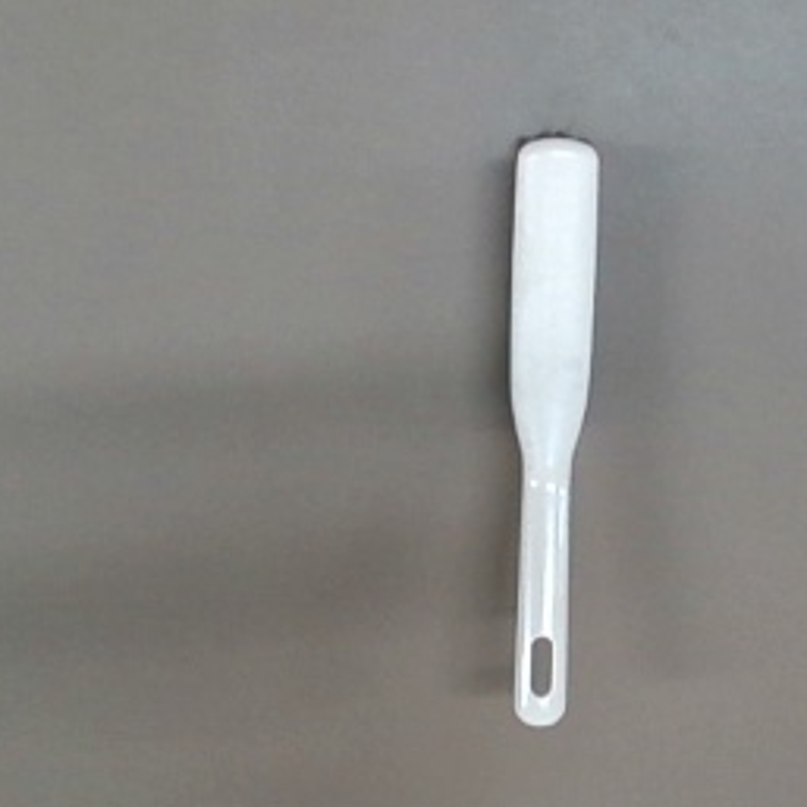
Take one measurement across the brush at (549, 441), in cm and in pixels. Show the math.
Physical size ≈ 28.5 cm
Edges: (543, 727), (557, 137)
Size in the image = √((557 - 543)² + (727 - 137)²) = 590 px
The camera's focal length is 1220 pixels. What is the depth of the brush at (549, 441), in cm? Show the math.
Distance from the camera = focal length · physical size / size in the image = 1220 · 28.5 / 590 = 58.9 cm
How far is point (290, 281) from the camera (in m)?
0.624
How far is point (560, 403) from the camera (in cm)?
58.7
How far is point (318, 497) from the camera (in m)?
0.645
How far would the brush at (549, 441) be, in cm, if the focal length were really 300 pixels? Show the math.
Distance from the camera = focal length · physical size / size in the image = 300 · 28.5 / 590 = 14.5 cm
